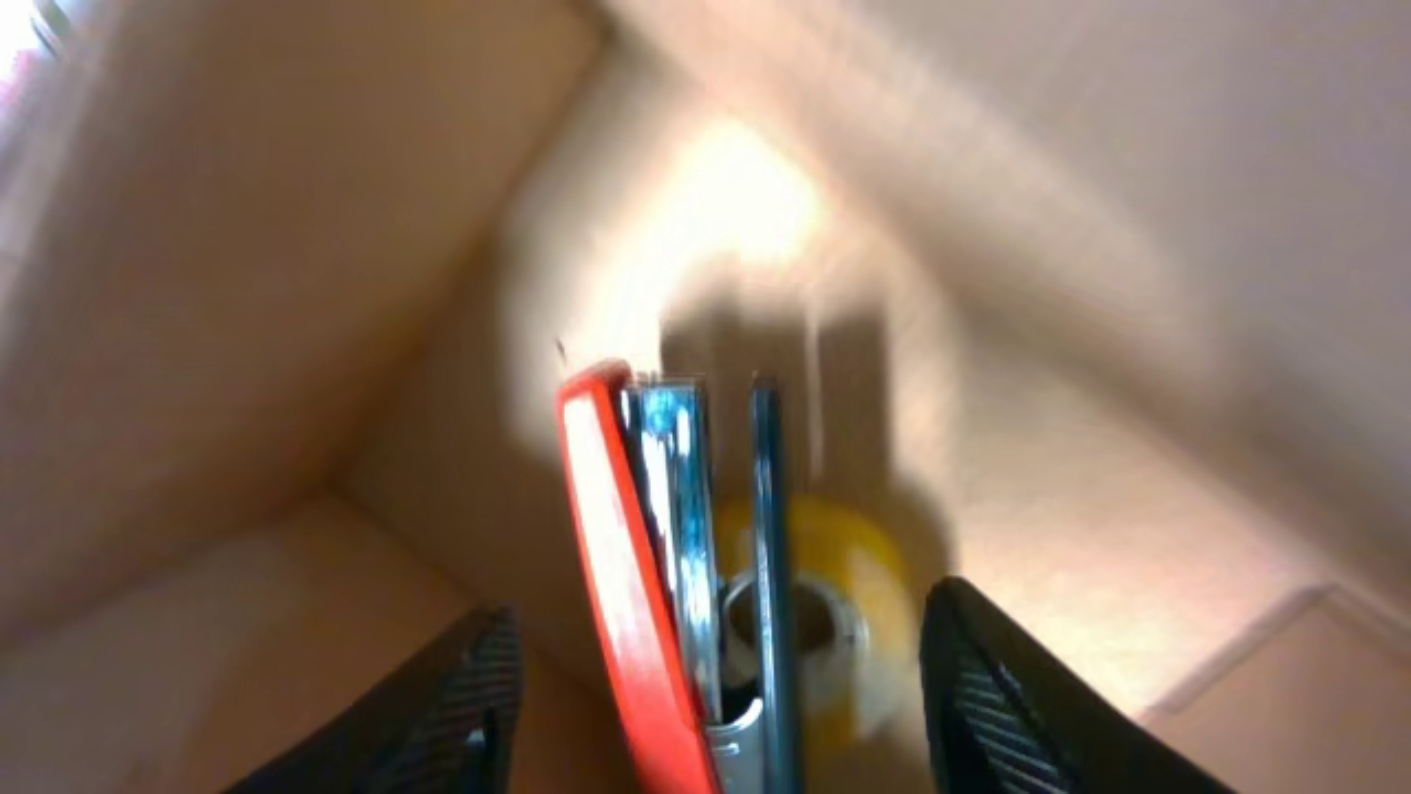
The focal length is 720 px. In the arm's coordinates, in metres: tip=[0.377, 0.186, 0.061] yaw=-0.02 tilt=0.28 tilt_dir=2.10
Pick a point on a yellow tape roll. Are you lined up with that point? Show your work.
Yellow tape roll: at (854, 605)
Going straight down, the gripper lands at: (737, 518)
Offset right in the picture: about 0.024 m
Offset up in the picture: about -0.020 m
Picture right, in the arm's axes = (cos(yaw), sin(yaw)) = (cos(-0.02), sin(-0.02)) = (1.000, -0.020)
Picture up, in the arm's axes = (-sin(yaw), cos(yaw)) = (0.020, 1.000)
Move = offset right * picture right + offset up * picture up = 0.024 * (1.000, -0.020) + (-0.020) * (0.020, 1.000) = (0.024, -0.020) m
Goal = tip + move = (0.377, 0.186) + (0.024, -0.020) = (0.401, 0.166) m
Distance to move = sqrt(0.024^2 + (-0.020)^2) = 0.031 m
Lined up (within 0.02 m)? 0.031 >= 0.02, so no
